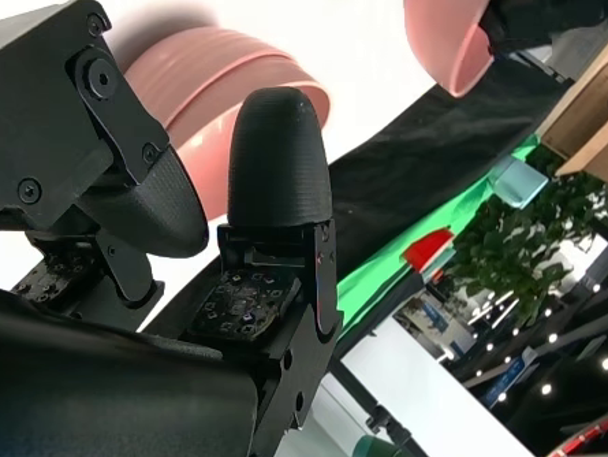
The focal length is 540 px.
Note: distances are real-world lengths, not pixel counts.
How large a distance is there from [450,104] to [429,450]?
137.6cm

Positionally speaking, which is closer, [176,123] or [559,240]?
[176,123]

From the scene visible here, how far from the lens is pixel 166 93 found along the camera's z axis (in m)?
0.248

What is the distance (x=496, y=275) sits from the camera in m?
3.341

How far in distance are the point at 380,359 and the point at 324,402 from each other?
1.102 feet

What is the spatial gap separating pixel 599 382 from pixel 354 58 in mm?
5285

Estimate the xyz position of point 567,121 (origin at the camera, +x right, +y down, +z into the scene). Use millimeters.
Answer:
(839, -341, 1768)

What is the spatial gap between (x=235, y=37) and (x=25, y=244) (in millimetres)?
183

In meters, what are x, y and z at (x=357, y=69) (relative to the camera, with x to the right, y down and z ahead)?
(0.050, -0.150, 0.515)

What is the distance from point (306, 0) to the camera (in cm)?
36.7

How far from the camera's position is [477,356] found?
5381mm

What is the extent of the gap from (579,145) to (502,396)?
412.6cm

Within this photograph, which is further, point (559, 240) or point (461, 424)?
point (559, 240)

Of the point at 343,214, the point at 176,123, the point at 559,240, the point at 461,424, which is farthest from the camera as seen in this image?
the point at 559,240

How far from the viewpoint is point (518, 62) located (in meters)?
1.008

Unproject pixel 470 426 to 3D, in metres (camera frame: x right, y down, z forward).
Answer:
(0.589, 0.701, 1.926)

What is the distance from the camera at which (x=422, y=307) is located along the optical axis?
211.40 inches

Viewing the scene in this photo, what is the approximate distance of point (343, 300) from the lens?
934 mm

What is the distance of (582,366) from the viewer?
4.928 meters

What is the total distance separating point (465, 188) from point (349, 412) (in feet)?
4.738

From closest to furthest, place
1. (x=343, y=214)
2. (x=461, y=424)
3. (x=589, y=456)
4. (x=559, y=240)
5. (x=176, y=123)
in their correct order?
(x=176, y=123), (x=343, y=214), (x=461, y=424), (x=559, y=240), (x=589, y=456)

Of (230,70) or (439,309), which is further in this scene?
(439,309)

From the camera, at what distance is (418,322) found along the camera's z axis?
534.2 cm
